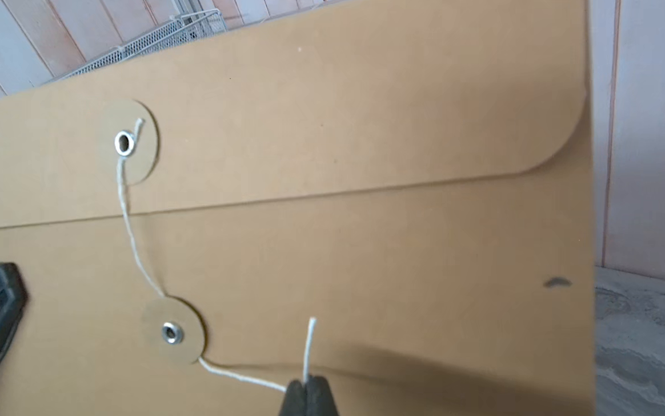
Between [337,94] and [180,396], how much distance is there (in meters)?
0.105

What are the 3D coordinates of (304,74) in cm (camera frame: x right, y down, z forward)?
(-0.7, -3.0, 9.0)

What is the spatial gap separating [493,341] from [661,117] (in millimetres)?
489

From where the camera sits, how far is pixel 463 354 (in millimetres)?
96

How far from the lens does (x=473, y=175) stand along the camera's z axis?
8.3 centimetres

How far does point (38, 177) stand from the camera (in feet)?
0.406

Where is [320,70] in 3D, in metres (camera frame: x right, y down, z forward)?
(-0.003, -0.030, 0.088)

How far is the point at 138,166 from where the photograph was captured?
109mm

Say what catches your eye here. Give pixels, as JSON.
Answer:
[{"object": "white string", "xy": [136, 254]}]

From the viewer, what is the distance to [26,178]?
0.125 metres

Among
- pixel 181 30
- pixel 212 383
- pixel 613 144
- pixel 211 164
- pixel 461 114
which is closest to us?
pixel 461 114

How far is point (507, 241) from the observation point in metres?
0.087

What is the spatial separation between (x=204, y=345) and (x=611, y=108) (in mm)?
519

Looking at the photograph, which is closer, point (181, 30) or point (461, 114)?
point (461, 114)

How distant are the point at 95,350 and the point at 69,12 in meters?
0.657

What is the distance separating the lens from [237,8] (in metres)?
0.670

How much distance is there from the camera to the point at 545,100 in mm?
76

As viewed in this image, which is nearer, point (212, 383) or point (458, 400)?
point (458, 400)
